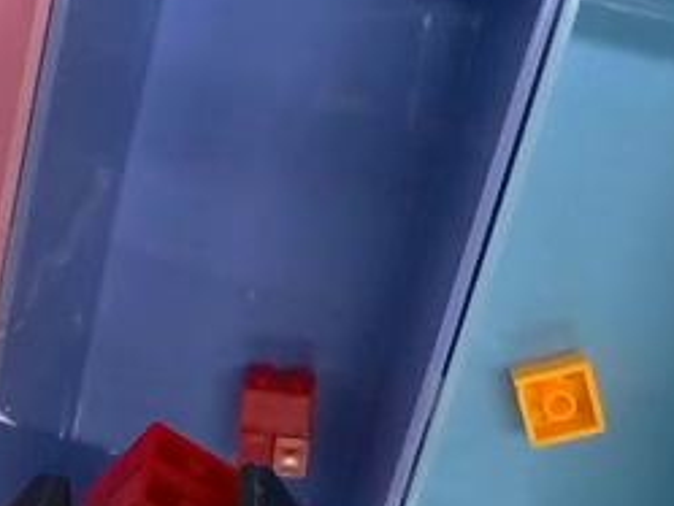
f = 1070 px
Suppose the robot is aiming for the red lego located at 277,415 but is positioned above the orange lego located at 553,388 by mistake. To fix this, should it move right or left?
Left
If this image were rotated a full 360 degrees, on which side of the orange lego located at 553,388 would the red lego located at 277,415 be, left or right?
Left
